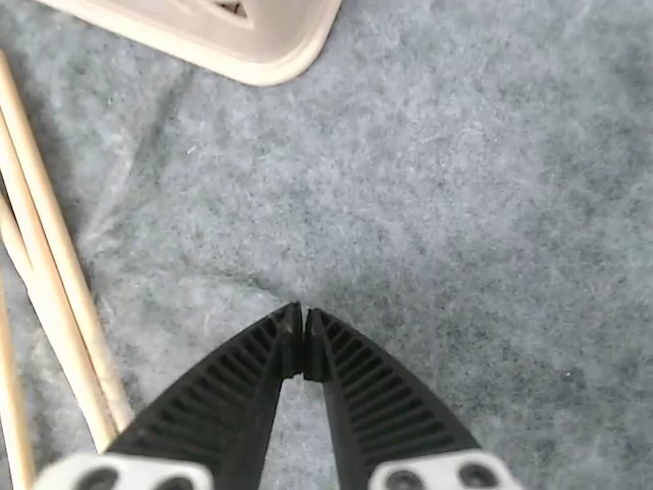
The distance between the lens and the point at [0, 287] is 14.1 cm.
From the viewpoint of this photo, the point at [607, 377] is 12.8 cm away.
Measured from the camera, the point at [206, 440] is 8.3 cm away.
The z-distance from the camera to the point at [147, 457] is 7.8 cm.
